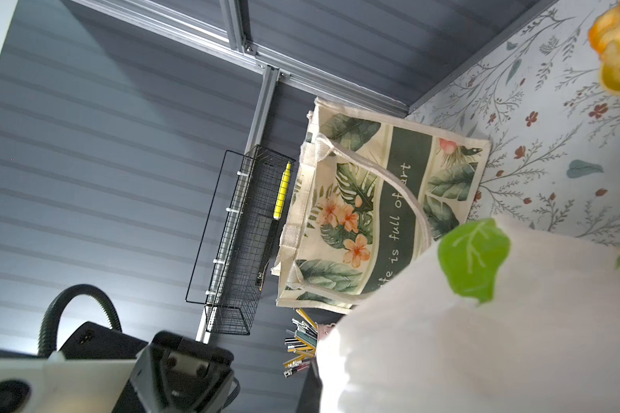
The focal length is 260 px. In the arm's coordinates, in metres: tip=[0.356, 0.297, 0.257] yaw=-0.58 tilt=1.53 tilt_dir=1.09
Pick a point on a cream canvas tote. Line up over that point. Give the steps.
Cream canvas tote: at (372, 205)
Where the gripper would land: right of the picture
Offset right in the picture ~ -0.056 m
Offset up in the picture ~ 0.262 m
Picture right, in the arm's axes = (cos(yaw), sin(yaw)) = (cos(-0.58), sin(-0.58)) = (0.836, -0.548)
Picture up, in the arm's axes = (-sin(yaw), cos(yaw)) = (0.548, 0.836)
Move = offset right * picture right + offset up * picture up = -0.056 * (0.836, -0.548) + 0.262 * (0.548, 0.836) = (0.097, 0.250) m
Goal = tip + move = (0.356, 0.297) + (0.097, 0.250) = (0.453, 0.547) m
Length of the move = sqrt(0.097**2 + 0.250**2) = 0.268 m
Lined up before the move (within 0.02 m)? 0.268 >= 0.02, so no
